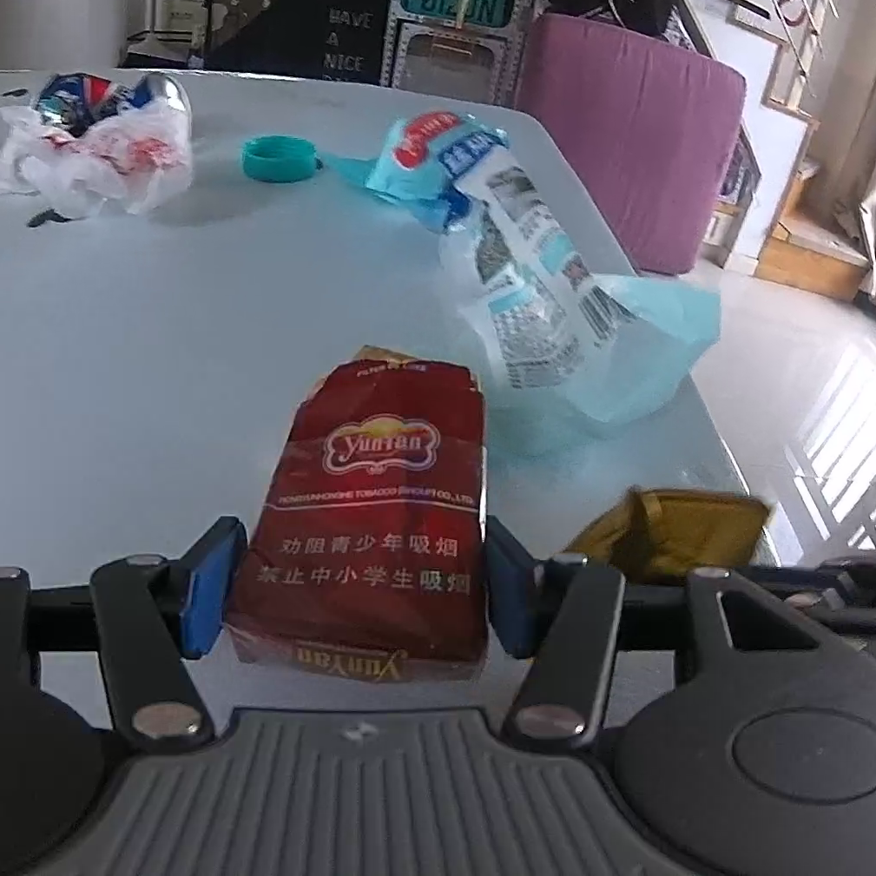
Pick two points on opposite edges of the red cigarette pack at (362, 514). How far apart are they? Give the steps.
True size ≈ 4.8 cm
Edge pixels: (260, 513), (483, 516)
Size in the image = sqrt((483 - 260)^2 + (516 - 513)^2) = 223 px
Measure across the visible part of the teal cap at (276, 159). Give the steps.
True size ≈ 5.0 cm
Edge pixels: (240, 159), (319, 159)
Size in the image = 319 - 240 = 79 px
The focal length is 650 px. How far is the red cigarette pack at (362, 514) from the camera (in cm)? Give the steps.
Depth = focal length * true size / size in the image = 650 * 4.8 / 223 = 14.0 cm
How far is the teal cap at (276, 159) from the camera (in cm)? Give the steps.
Depth = focal length * true size / size in the image = 650 * 5.0 / 79 = 41.1 cm
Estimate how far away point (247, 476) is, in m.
0.206
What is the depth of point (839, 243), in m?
2.162
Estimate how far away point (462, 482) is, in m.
0.140
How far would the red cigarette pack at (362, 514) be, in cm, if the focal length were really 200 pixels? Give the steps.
Depth = focal length * true size / size in the image = 200 * 4.8 / 223 = 4.3 cm
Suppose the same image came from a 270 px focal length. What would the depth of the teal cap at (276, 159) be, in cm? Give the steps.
Depth = focal length * true size / size in the image = 270 * 5.0 / 79 = 17.1 cm
